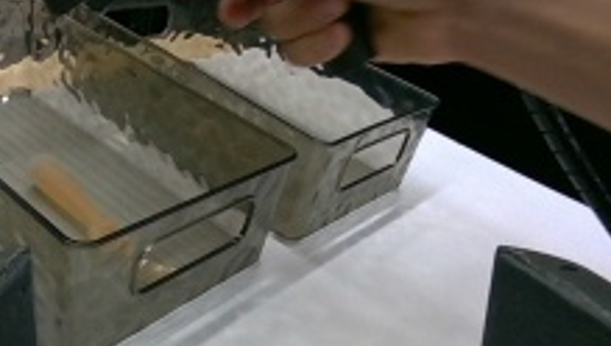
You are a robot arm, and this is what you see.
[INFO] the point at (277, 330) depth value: 32.4 centimetres
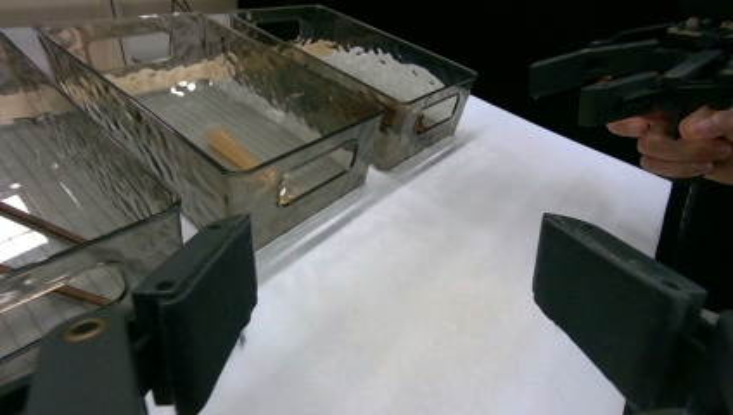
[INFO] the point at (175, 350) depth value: 6.5 centimetres
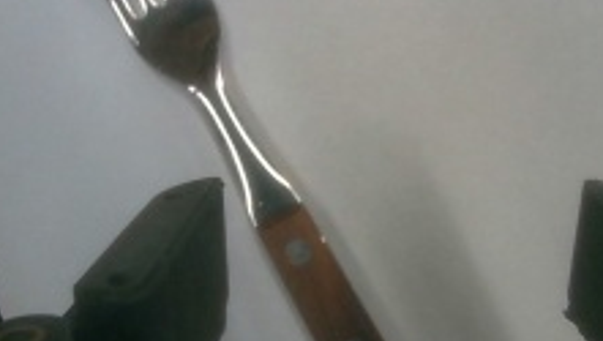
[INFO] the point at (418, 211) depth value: 14.8 centimetres
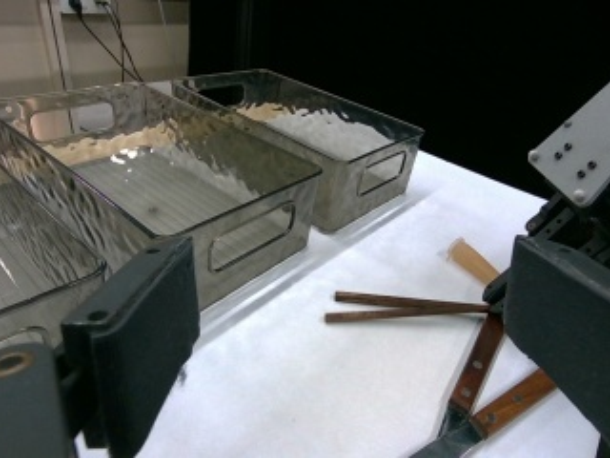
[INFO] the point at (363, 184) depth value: 41.9 centimetres
